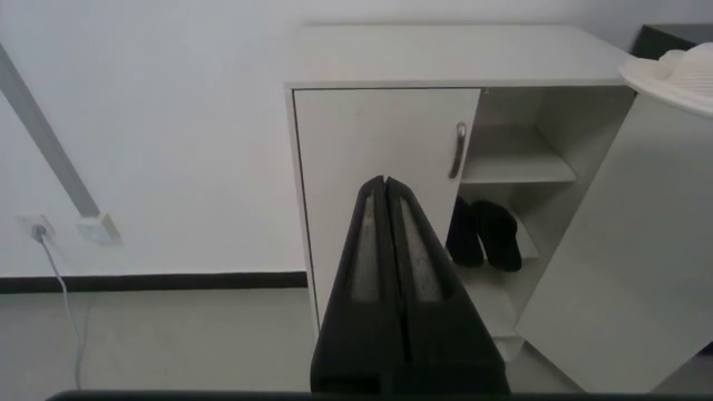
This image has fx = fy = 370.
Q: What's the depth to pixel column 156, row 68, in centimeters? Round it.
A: about 69cm
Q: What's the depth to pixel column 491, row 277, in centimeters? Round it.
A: about 98cm
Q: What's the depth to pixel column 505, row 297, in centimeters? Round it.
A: about 93cm
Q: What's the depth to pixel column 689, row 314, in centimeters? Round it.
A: about 54cm
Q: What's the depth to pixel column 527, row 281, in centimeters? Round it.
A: about 83cm
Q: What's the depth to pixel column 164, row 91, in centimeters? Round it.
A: about 72cm
